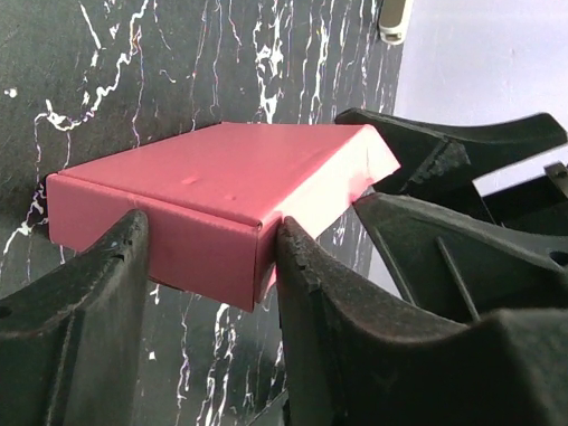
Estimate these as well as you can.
forward reach from the gripper tips to the pink paper box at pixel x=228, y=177 - 2 centimetres.
